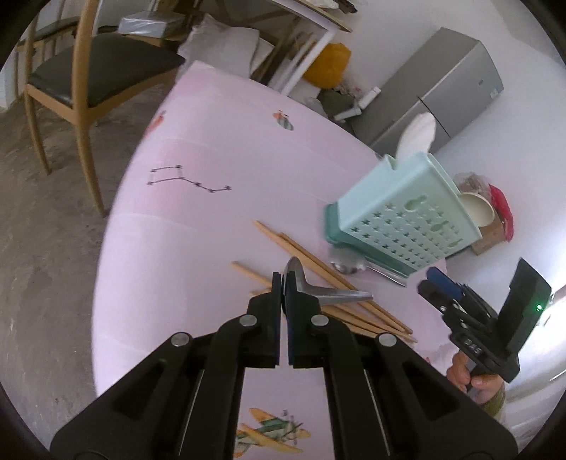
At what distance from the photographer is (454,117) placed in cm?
129.3

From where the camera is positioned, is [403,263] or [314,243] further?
[403,263]

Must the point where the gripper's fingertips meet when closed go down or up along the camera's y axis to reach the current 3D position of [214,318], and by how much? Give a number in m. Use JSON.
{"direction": "down", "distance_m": 0.032}

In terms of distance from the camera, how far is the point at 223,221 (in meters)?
0.185

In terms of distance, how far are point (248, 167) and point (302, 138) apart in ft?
0.481

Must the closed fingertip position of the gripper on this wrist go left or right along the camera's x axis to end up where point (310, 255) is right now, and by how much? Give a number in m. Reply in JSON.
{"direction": "right", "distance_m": 0.026}

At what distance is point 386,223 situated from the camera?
21.8 centimetres

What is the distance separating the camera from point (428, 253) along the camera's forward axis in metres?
0.252

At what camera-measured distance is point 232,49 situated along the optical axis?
96.8 centimetres

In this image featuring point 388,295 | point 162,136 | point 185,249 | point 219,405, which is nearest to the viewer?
point 219,405

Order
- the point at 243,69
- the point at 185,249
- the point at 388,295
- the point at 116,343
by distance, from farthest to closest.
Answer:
the point at 243,69
the point at 388,295
the point at 185,249
the point at 116,343

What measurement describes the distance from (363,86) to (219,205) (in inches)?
85.86

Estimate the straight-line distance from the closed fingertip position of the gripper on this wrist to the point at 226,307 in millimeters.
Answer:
54

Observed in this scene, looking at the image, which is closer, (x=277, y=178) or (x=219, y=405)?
(x=219, y=405)

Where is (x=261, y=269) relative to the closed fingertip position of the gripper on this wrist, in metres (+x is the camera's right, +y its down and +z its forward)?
(-0.019, 0.003, 0.052)

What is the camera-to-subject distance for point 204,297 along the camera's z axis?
144 millimetres

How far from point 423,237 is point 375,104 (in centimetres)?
205.2

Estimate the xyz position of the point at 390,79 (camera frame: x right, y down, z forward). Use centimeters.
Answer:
(103.8, -143.4, 159.5)

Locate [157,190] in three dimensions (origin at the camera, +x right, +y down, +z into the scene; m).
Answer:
(-0.109, -0.030, 0.164)

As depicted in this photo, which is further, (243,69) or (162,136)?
(243,69)

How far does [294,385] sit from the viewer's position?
0.466 feet

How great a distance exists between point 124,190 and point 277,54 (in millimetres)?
1560

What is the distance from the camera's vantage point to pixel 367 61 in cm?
149.2

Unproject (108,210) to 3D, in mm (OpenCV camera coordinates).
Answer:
(-569, -49, 531)

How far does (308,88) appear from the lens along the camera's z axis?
55.90 inches

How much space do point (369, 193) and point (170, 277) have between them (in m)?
0.194

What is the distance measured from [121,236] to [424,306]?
433 millimetres
